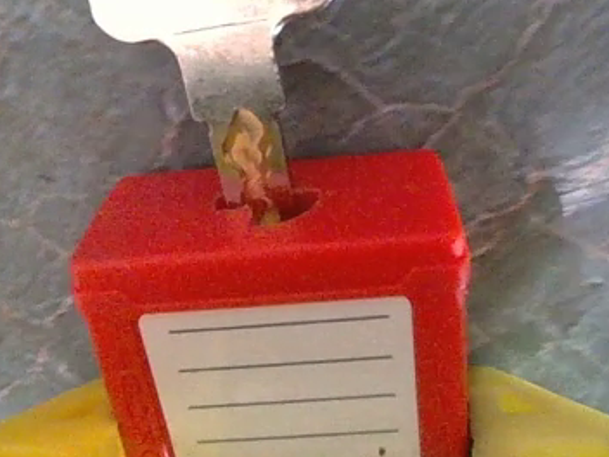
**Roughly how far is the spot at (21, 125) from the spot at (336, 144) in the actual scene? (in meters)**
0.038 m

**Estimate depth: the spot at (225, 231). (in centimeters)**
6.8 cm

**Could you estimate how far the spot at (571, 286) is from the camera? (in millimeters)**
89 mm

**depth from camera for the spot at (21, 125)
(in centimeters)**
8.1 cm

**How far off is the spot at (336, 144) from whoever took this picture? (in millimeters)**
81 mm

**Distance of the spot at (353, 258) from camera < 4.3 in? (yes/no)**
yes

